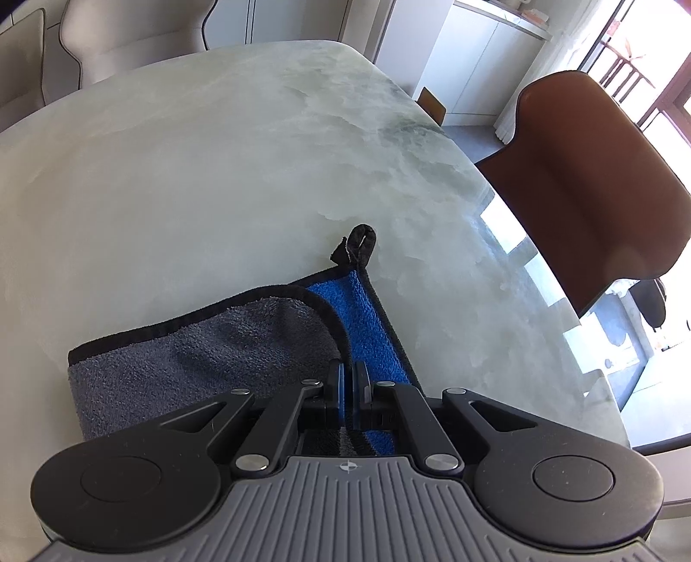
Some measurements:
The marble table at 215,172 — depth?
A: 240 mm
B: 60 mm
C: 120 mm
A
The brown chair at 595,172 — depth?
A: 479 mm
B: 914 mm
A
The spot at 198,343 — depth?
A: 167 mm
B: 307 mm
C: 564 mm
A
